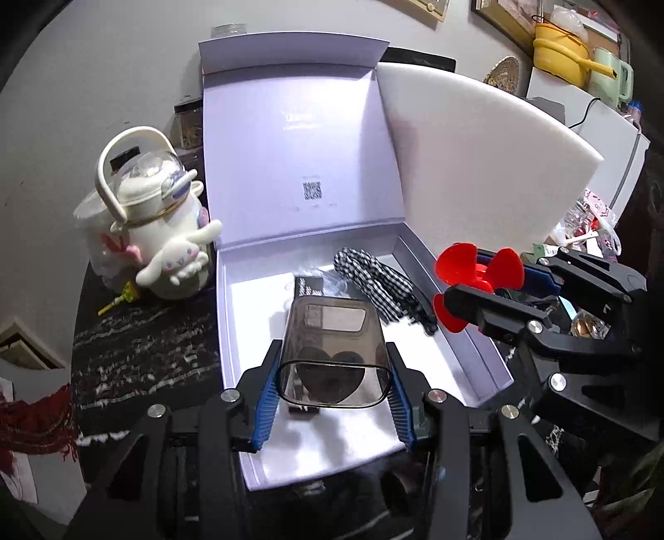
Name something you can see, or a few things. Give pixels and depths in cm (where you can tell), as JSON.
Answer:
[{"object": "long black printed carton", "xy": [309, 287], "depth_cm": 22.0}, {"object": "open lilac cardboard gift box", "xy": [466, 335]}, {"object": "black-and-white gingham hair tie", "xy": [373, 278]}]

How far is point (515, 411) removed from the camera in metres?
0.061

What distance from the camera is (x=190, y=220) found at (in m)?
0.213

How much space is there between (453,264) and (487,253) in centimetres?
2.7

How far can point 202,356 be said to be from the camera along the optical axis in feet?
0.748

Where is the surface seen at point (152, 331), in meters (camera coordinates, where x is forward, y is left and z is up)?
(0.238, 0.207, -0.058)

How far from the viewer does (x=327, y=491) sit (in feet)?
0.512

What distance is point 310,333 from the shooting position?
0.101 metres

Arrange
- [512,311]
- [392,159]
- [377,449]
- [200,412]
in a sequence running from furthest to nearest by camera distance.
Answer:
1. [392,159]
2. [377,449]
3. [512,311]
4. [200,412]

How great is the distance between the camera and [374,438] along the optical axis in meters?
0.188

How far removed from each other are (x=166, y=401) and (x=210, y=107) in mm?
316

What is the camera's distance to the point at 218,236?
231 mm

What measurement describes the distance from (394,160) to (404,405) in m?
0.285

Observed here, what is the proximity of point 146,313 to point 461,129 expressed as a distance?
0.413 m

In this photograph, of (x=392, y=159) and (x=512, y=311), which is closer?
(x=512, y=311)

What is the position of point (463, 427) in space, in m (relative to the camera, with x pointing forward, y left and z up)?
(0.060, -0.040, -0.044)

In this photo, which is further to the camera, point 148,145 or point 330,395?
point 148,145

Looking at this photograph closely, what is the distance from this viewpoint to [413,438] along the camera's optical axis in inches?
2.56
